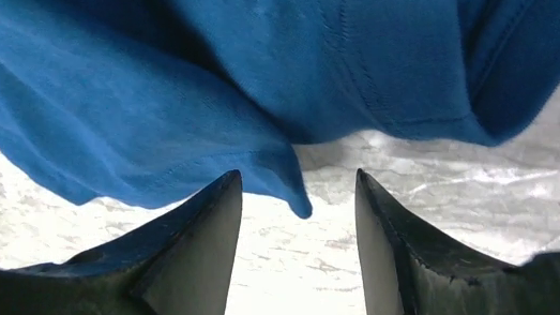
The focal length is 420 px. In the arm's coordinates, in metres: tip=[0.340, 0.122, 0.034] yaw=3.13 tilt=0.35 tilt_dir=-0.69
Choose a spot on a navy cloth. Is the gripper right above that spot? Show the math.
Navy cloth: at (168, 28)
Going straight down, the gripper lands at: (298, 175)
Gap right in the picture ≈ -0.036 m
Gap up in the picture ≈ 0.055 m
Picture right, in the arm's axes = (cos(yaw), sin(yaw)) = (cos(3.13), sin(3.13)) = (-1.000, 0.012)
Picture up, in the arm's axes = (-sin(yaw), cos(yaw)) = (-0.012, -1.000)
Move = gap right × picture right + gap up × picture up = -0.036 × (-1.000, 0.012) + 0.055 × (-0.012, -1.000) = (0.035, -0.055) m
Target = tip + move = (0.340, 0.122) + (0.035, -0.055) = (0.375, 0.067) m
Length of the move = √(0.035² + (-0.055)²) = 0.065 m
Lined up (within 0.02 m)? 0.065 ≥ 0.02, so no
